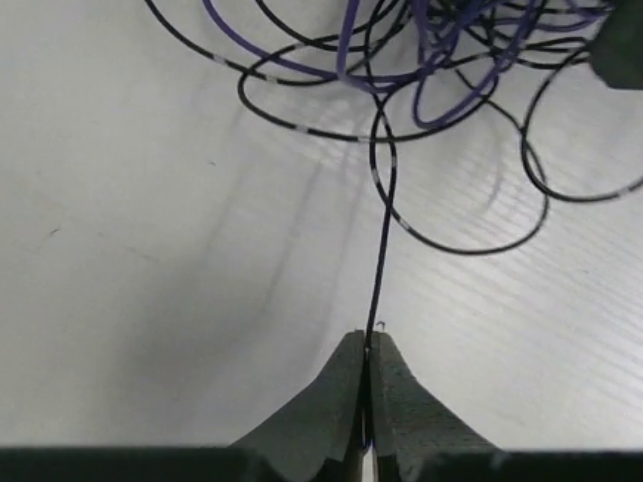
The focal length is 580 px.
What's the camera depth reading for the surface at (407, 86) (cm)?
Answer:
16.7
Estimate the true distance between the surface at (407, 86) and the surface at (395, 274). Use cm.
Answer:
5.5
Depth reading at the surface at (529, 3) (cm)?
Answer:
16.5
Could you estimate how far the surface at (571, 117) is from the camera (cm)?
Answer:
17.1
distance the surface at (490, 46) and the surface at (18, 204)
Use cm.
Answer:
14.1
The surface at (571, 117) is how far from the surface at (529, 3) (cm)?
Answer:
3.5
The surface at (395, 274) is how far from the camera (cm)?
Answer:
17.3
